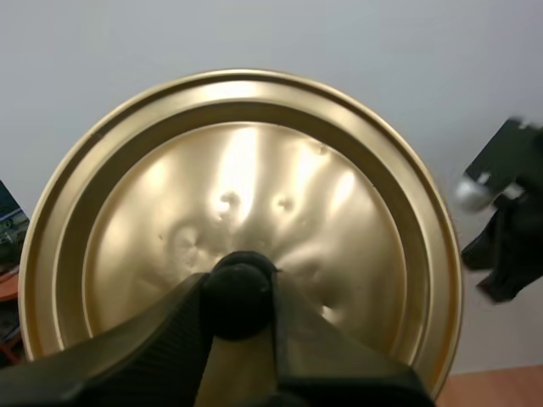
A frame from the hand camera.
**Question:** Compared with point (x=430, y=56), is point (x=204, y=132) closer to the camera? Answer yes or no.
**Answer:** Yes

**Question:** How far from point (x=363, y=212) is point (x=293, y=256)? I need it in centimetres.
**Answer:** The straight-line distance between point (x=293, y=256) and point (x=363, y=212) is 3.8 cm.

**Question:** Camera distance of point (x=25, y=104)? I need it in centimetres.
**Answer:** The estimated depth of point (x=25, y=104) from the camera is 40.0 cm.

